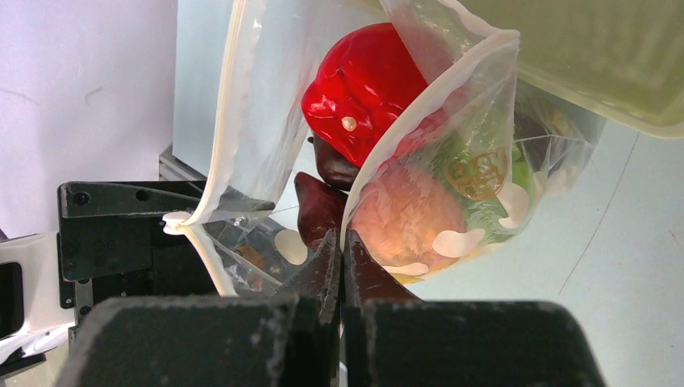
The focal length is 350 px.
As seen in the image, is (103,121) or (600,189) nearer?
(600,189)

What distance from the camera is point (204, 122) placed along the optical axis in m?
0.599

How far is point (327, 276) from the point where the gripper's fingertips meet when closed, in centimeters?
5.8

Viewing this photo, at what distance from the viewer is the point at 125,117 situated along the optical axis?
0.638 meters

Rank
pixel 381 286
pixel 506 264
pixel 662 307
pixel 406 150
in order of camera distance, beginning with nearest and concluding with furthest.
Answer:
pixel 381 286 < pixel 406 150 < pixel 662 307 < pixel 506 264

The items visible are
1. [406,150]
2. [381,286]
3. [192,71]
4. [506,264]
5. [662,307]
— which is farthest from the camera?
[192,71]

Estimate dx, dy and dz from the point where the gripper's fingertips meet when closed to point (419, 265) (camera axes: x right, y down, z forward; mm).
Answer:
(35, 16, 14)

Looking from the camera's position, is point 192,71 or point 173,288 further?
point 192,71

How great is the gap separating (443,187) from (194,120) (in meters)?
0.567

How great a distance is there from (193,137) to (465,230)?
1.895 feet

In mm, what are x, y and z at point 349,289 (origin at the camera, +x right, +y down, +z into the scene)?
(1, 23, 85)

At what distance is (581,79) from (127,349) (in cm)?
31.2

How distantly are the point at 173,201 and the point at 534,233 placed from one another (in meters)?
0.283

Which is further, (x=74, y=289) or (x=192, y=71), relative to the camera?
(x=192, y=71)

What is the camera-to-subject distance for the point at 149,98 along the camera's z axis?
0.657m

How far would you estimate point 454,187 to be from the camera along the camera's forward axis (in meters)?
0.167

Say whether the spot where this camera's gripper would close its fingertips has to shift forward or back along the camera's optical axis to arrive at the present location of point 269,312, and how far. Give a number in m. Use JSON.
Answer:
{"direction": "back", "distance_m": 0.116}

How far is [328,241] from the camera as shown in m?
0.122

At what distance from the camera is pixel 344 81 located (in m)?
0.161

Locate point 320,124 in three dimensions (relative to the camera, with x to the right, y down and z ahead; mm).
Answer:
(-12, -35, 173)

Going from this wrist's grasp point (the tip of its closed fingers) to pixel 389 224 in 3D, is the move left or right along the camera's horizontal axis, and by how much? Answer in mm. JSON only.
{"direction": "right", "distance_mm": 20}

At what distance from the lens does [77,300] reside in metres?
0.220

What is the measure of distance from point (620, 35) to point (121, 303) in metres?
0.318

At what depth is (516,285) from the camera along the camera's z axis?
311 millimetres

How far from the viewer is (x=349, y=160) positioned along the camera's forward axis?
0.178 meters

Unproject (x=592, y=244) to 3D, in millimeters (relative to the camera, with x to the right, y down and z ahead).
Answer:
(194, 39, 269)

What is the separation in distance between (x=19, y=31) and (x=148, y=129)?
8.94 inches
